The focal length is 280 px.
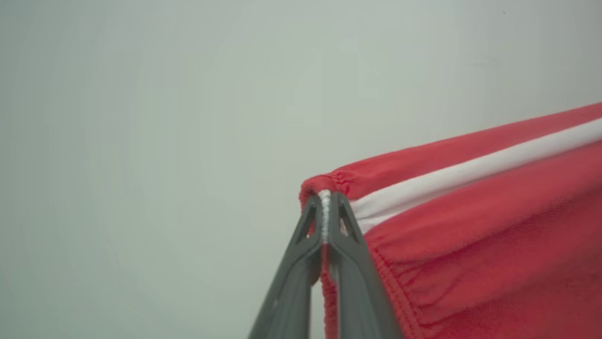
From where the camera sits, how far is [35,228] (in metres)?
0.507

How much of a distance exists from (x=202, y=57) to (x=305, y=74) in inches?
7.05

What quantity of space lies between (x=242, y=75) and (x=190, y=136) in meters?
0.140

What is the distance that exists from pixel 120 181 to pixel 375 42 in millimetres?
531

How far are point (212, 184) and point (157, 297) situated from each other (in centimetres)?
26.0

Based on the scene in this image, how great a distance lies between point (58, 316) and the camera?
0.516m

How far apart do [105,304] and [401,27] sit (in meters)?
0.796

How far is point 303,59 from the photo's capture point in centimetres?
51.5

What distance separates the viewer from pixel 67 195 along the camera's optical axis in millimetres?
497

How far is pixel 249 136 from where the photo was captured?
0.509 m

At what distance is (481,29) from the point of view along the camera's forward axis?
1.831 feet

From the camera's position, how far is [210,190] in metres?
0.514

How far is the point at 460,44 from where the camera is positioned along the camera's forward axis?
0.554 metres

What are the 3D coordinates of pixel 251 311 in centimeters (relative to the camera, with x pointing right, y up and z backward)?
(-10.3, -29.7, -54.8)

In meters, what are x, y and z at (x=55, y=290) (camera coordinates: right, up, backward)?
(-0.472, -0.232, -0.517)

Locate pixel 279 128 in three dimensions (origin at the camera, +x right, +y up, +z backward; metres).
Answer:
(-0.037, 0.074, -0.515)

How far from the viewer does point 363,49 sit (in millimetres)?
529

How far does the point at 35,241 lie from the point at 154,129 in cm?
32.0
